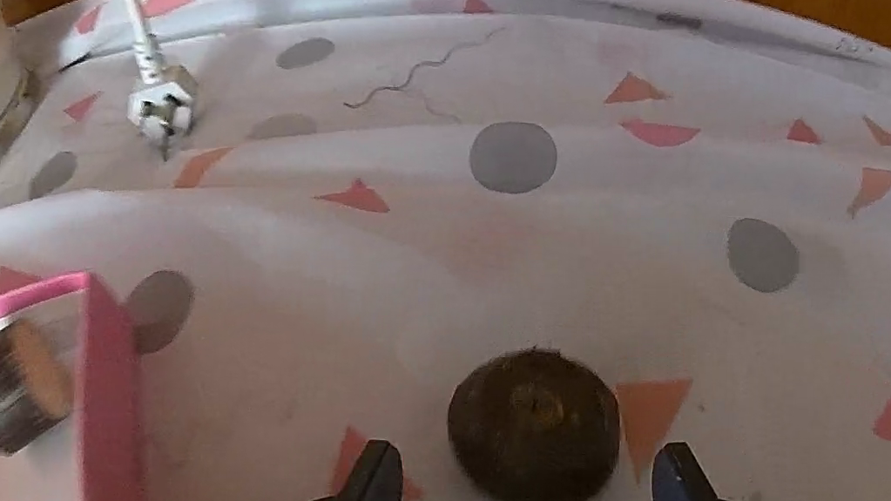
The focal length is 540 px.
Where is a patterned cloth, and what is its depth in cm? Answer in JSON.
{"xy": [705, 191], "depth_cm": 19.2}
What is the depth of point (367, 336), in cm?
15.0
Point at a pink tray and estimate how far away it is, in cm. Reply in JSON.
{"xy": [108, 391], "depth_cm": 11.1}
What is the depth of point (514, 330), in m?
0.16
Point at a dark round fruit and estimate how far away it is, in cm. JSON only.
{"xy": [535, 430], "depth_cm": 12.4}
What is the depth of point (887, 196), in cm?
20.0
